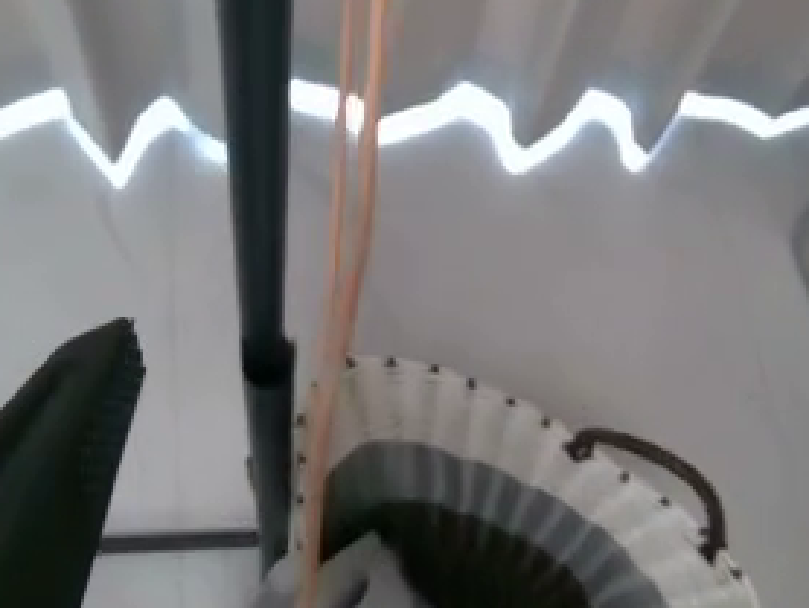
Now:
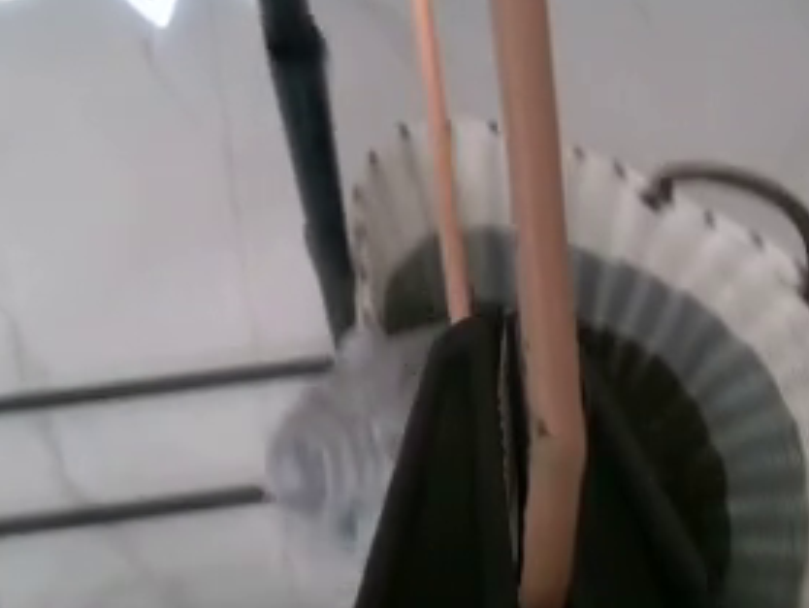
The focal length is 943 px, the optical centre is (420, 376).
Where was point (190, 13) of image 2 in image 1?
[149, 177]
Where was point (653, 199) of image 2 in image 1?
[574, 449]
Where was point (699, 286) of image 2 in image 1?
[609, 522]
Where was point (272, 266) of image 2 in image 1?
[202, 434]
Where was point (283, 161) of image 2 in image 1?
[224, 331]
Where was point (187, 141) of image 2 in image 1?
[132, 302]
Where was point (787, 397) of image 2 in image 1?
out of view
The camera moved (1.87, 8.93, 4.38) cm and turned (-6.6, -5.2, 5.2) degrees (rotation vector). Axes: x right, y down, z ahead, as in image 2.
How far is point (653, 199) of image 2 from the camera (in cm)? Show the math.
In image 1: (574, 449)
Lens distortion: small
Corrected for the turn = (574, 449) rotated by (6.6, 5.2, -5.2) degrees = (664, 322)
Shift in y = 322 - 199 = 123 px
Pixels from centre = 322 - 376 = -54 px
Depth = (focal length × move down - pixels from centre × move ahead) / shift = (943 × 8.93 - (-54) × 4.38) / 123 = (8420.99 - (-236.52)) / 123 = 8657.51 / 123 = 70.4 cm
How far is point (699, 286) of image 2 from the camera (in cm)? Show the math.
In image 1: (609, 522)
Lens distortion: small
Corrected for the turn = (609, 522) rotated by (6.6, 5.2, -5.2) degrees = (705, 393)
Shift in y = 393 - 286 = 107 px
Pixels from centre = 393 - 376 = 17 px
Depth = (focal length × move down - pixels from centre × move ahead) / shift = (943 × 8.93 - 17 × 4.38) / 107 = (8420.99 - 74.46) / 107 = 8346.53 / 107 = 78.0 cm
